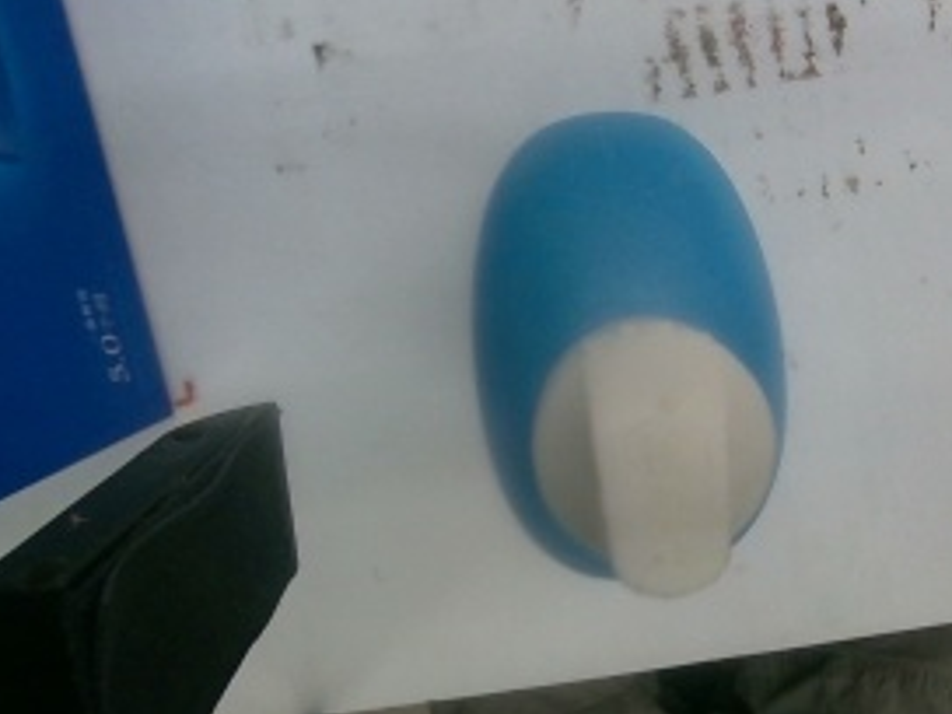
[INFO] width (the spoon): no spoon in view
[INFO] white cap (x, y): (631, 365)
